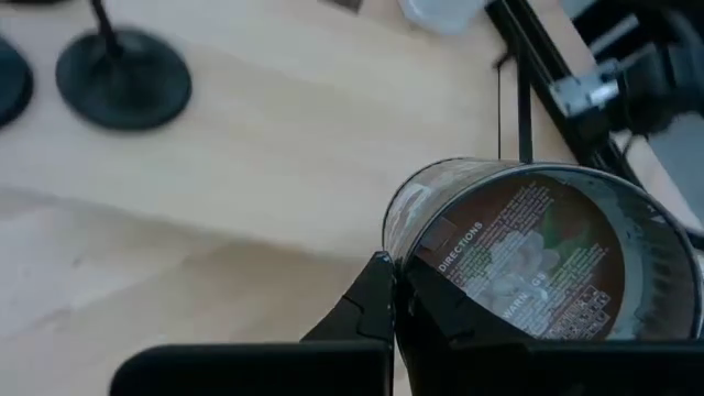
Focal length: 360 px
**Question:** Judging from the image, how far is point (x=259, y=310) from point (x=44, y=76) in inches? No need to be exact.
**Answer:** 10

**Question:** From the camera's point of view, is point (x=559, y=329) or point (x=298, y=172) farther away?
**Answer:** point (x=298, y=172)

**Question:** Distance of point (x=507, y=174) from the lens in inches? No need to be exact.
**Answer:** 4

